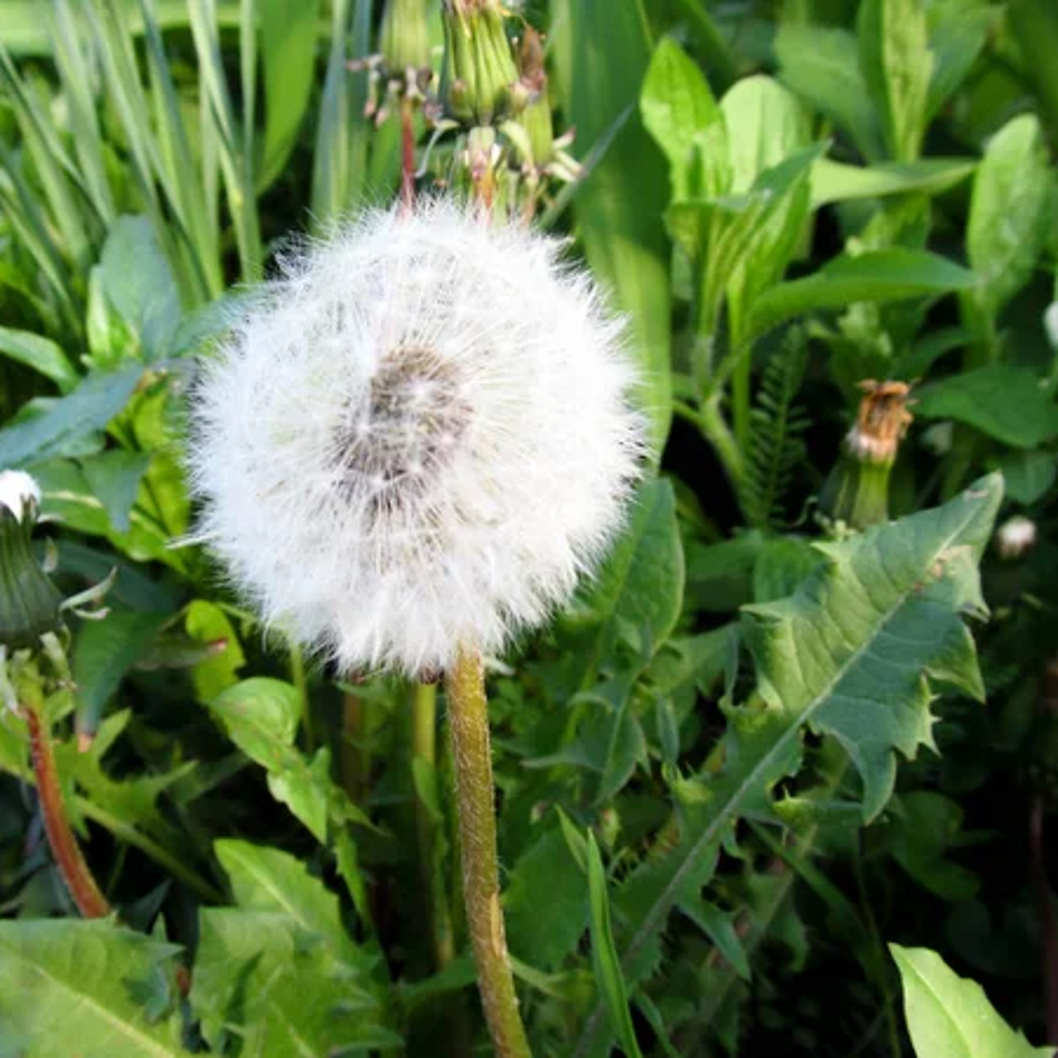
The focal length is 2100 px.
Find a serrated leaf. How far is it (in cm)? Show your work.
Location: (824, 692)
Edge pixels: (584, 1035), (998, 480)
Span in pixels = sqrt((998 - 584)^2 + (1035 - 480)^2) = 692 px
True span: about 8.2 cm
Distance = focal length * true span / span in pixels = 2100 * 8.2 / 692 = 24.9 cm
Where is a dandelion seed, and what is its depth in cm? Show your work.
Location: (417, 438)
Edge pixels: (295, 635), (539, 236)
Span in pixels = sqrt((539 - 295)^2 + (635 - 236)^2) = 468 px
True span: about 4.9 cm
Distance = focal length * true span / span in pixels = 2100 * 4.9 / 468 = 22.0 cm
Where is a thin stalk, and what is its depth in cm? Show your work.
Location: (429, 831)
Edge pixels: (419, 685), (440, 969)
Span in pixels = sqrt((440 - 419)^2 + (969 - 685)^2) = 285 px
True span: about 3.8 cm
Distance = focal length * true span / span in pixels = 2100 * 3.8 / 285 = 28.0 cm
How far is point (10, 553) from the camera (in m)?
0.248
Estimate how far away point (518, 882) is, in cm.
26.5
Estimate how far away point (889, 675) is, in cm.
24.6
